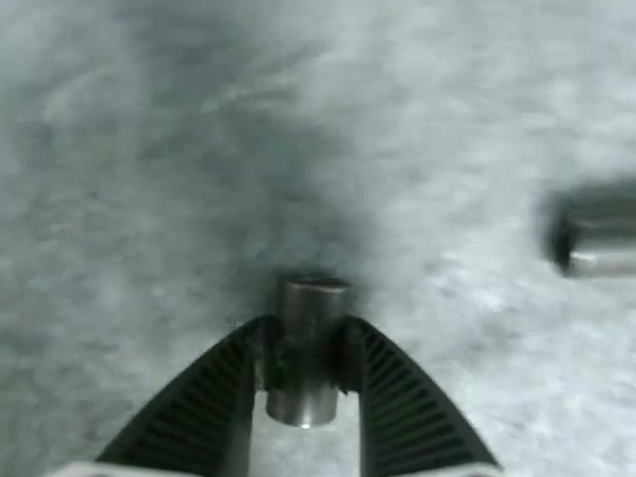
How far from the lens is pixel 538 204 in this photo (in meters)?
0.12

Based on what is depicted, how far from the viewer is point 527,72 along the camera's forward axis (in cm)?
11.7

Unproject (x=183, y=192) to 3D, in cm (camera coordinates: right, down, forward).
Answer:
(-3.4, -1.2, 12.1)

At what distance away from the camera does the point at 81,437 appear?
0.425ft

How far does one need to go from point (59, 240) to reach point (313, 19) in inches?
3.32

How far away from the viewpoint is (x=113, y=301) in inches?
4.92

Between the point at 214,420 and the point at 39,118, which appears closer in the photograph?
the point at 214,420

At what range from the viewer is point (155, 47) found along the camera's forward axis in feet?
0.39

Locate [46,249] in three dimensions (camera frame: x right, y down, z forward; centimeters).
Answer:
(-6.9, 0.3, 12.4)

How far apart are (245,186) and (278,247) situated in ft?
0.06

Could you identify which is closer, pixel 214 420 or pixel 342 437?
pixel 214 420

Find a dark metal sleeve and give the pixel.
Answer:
(303,349)

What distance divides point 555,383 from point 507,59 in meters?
0.09

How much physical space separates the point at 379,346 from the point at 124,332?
0.07 metres

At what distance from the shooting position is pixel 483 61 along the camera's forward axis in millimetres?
117

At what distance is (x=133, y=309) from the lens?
12.5cm

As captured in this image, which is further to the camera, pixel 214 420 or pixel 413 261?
pixel 413 261

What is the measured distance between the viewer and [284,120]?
11.9 cm
